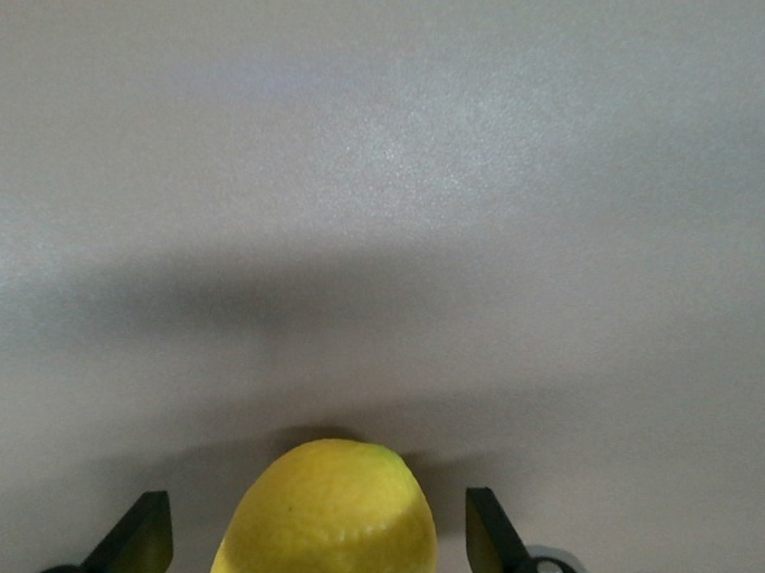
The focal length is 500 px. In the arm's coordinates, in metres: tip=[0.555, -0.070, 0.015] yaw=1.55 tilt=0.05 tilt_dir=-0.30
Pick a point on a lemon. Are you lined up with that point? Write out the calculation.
Lemon: at (330, 538)
Spot straight below the gripper: (319, 496)
Error right in the image ~ 0.006 m
Error up in the image ~ 0.004 m
Image right, in the arm's axes = (cos(yaw), sin(yaw)) = (cos(1.55), sin(1.55)) = (0.021, 1.000)
Image up, in the arm's axes = (-sin(yaw), cos(yaw)) = (-1.000, 0.021)
Move = error right * image right + error up * image up = 0.006 * (0.021, 1.000) + 0.004 * (-1.000, 0.021) = (-0.004, 0.006) m
New position = tip + move = (0.555, -0.070) + (-0.004, 0.006) = (0.551, -0.064) m
Length of the move = sqrt((-0.004)**2 + 0.006**2) = 0.007 m
Lined up (within 0.02 m)? 0.007 < 0.02, so yes
